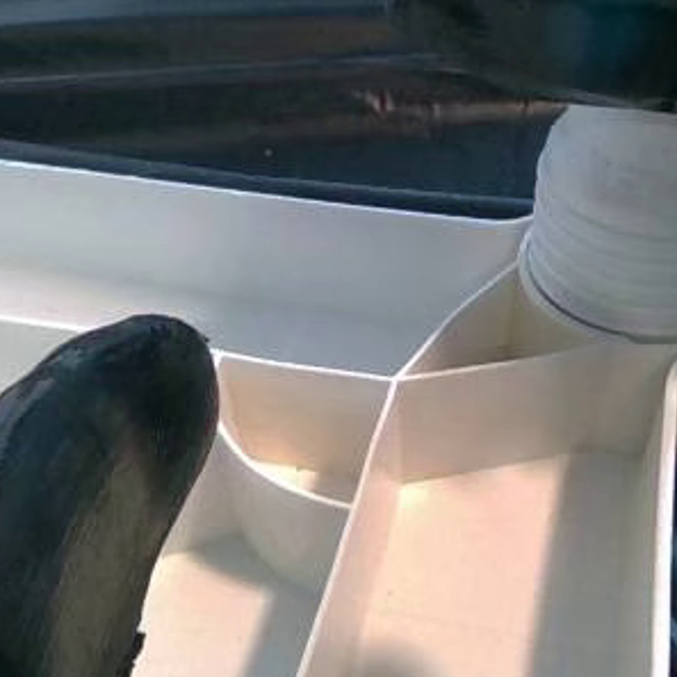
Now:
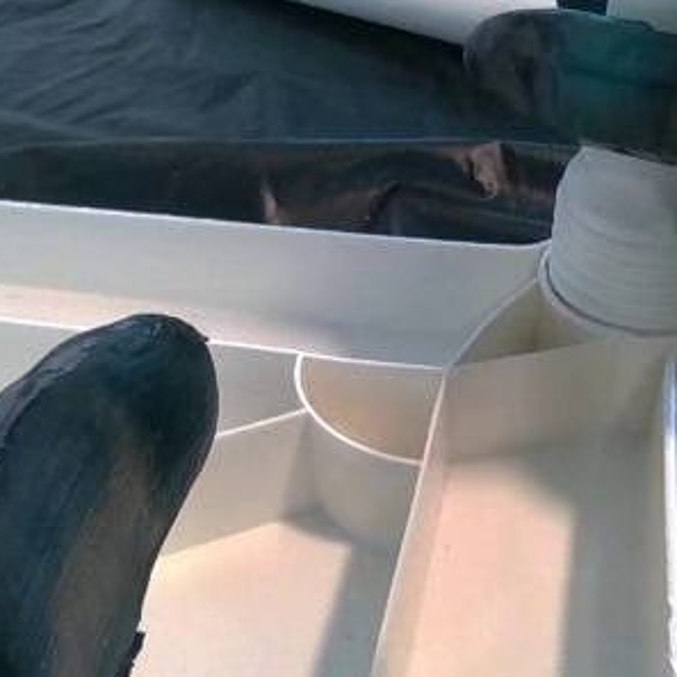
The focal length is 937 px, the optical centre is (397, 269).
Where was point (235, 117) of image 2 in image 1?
[149, 25]
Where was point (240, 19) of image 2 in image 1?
out of view
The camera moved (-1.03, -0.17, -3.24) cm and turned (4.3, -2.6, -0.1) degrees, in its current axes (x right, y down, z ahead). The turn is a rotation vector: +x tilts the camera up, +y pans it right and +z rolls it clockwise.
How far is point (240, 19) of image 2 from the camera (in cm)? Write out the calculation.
Same point in image 1: out of view, so can't triangulate
Estimated depth ≈ 51.5 cm
